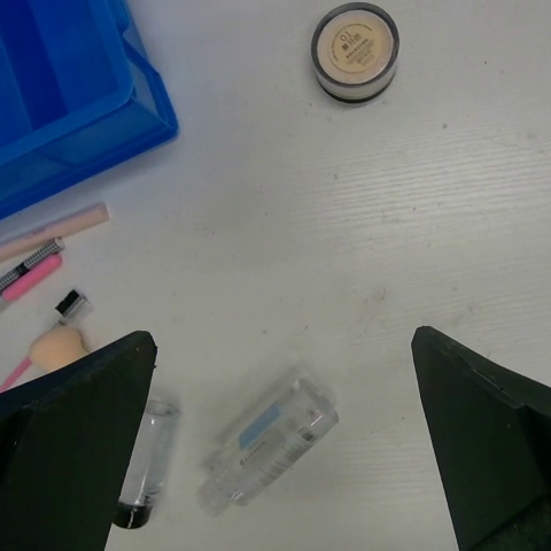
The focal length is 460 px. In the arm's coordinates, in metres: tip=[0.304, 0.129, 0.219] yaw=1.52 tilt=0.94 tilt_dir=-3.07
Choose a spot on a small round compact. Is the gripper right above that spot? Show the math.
Small round compact: pixel (356, 37)
Going straight down, the gripper lands at: (338, 319)
Offset right in the picture ~ 0.020 m
Offset up in the picture ~ 0.196 m
Picture right, in the arm's axes = (cos(yaw), sin(yaw)) = (cos(1.52), sin(1.52)) = (0.051, 0.999)
Picture up, in the arm's axes = (-sin(yaw), cos(yaw)) = (-0.999, 0.051)
Move = offset right * picture right + offset up * picture up = 0.020 * (0.051, 0.999) + 0.196 * (-0.999, 0.051) = (-0.195, 0.030) m
New position = tip + move = (0.304, 0.129) + (-0.195, 0.030) = (0.109, 0.159) m
Length of the move = sqrt((-0.195)**2 + 0.030**2) = 0.197 m
Lined up (within 0.02 m)? 0.197 >= 0.02, so no
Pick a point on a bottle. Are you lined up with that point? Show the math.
Bottle: pixel (251, 462)
Going straight down, the gripper lands at: (338, 319)
Offset right in the picture ~ -0.057 m
Offset up in the picture ~ -0.097 m
Picture right, in the arm's axes = (cos(yaw), sin(yaw)) = (cos(1.52), sin(1.52)) = (0.051, 0.999)
Picture up, in the arm's axes = (-sin(yaw), cos(yaw)) = (-0.999, 0.051)
Move = offset right * picture right + offset up * picture up = -0.057 * (0.051, 0.999) + (-0.097) * (-0.999, 0.051) = (0.094, -0.062) m
New position = tip + move = (0.304, 0.129) + (0.094, -0.062) = (0.398, 0.067) m
Length of the move = sqrt(0.094**2 + (-0.062)**2) = 0.113 m
Lined up (within 0.02 m)? 0.113 >= 0.02, so no
